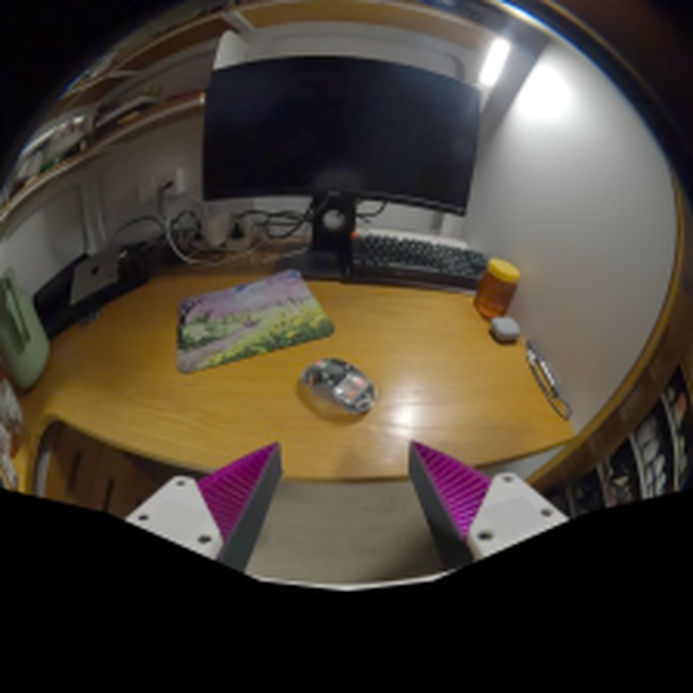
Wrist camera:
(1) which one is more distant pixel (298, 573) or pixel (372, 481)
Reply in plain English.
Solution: Pixel (298, 573), I'd say.
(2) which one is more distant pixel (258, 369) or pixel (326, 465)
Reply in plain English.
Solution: Pixel (258, 369), I'd say.
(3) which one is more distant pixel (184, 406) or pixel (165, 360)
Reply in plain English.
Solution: Pixel (165, 360), I'd say.
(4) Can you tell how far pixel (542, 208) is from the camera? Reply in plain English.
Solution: 0.380 meters or so.
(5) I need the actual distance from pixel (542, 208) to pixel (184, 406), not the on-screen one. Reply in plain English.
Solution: approx 0.714 meters
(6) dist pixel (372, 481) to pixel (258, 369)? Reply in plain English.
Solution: Roughly 0.218 meters.
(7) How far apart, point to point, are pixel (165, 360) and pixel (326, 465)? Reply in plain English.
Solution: Straight line: 0.300 meters.
